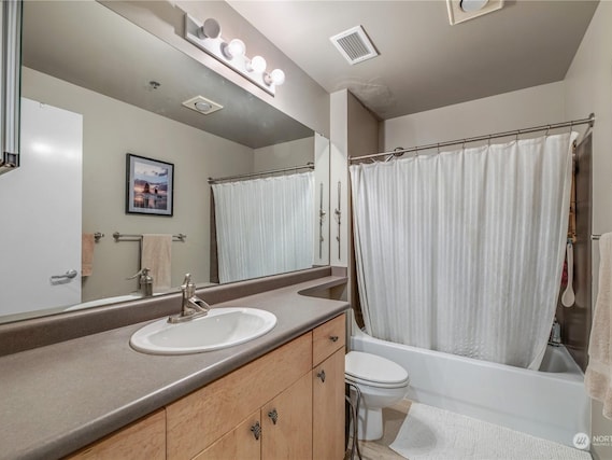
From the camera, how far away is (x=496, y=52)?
1852mm

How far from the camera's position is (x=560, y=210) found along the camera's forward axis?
162 cm

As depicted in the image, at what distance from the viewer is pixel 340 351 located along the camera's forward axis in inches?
53.3

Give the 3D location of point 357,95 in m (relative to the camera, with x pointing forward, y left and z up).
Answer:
(2.42, -0.45, 1.18)

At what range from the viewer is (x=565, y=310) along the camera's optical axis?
2043mm

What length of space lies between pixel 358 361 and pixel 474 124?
2276mm

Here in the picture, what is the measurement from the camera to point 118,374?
0.68 metres

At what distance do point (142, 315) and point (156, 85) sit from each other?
1.00 m

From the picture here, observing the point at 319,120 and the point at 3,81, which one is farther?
the point at 319,120

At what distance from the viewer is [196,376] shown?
0.67 metres

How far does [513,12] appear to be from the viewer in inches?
59.8

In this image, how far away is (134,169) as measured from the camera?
119cm

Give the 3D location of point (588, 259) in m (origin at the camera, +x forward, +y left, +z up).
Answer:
(1.59, -1.64, -0.17)

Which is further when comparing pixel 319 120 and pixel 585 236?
pixel 319 120

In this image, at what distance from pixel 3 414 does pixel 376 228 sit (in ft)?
6.77

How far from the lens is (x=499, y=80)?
2.17 meters

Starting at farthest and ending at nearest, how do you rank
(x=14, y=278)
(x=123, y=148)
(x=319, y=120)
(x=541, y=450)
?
(x=319, y=120), (x=541, y=450), (x=123, y=148), (x=14, y=278)

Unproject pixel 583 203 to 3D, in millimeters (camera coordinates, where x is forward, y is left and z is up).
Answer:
(1702, -1728, 166)

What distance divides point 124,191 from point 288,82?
135 cm

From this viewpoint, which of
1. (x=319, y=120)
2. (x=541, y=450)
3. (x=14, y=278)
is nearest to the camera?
(x=14, y=278)

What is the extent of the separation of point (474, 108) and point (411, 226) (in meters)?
1.37

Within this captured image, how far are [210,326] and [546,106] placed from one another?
2923mm

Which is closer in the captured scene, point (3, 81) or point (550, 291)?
point (3, 81)
